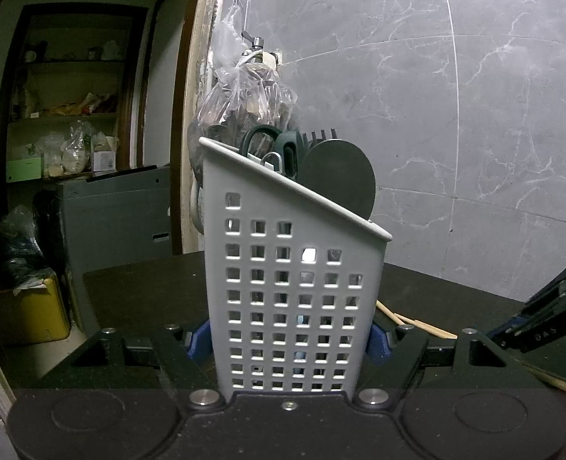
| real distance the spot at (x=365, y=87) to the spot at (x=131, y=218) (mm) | 935 |
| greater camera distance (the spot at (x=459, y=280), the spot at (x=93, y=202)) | spot at (x=93, y=202) |
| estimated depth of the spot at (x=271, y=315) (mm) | 105 |
